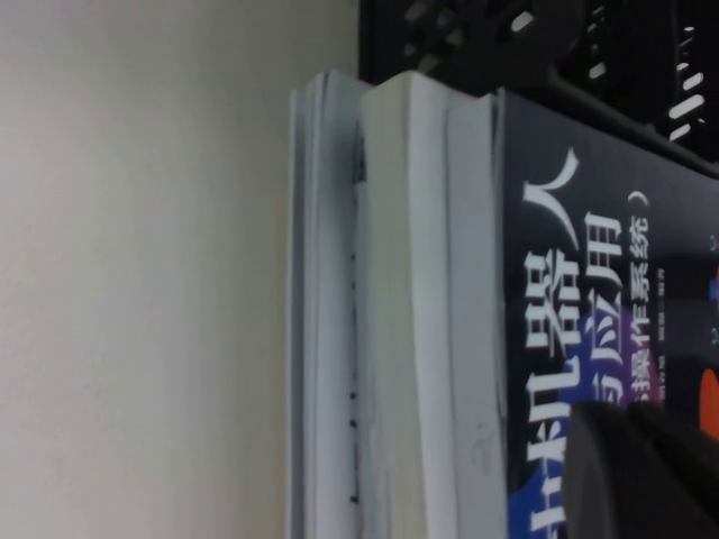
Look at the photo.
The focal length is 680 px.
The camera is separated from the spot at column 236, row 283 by 265 mm.
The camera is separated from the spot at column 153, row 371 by 236 mm.
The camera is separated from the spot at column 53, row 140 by 223 mm.
